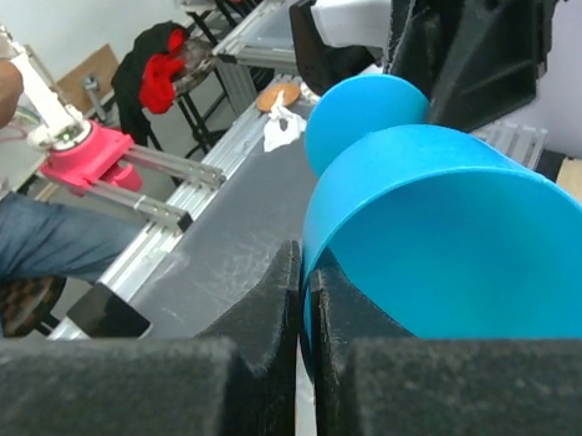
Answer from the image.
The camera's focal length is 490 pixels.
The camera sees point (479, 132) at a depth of 83.7 cm.
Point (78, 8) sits 250.4 cm from the camera.
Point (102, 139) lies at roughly 102.0 cm from the camera.
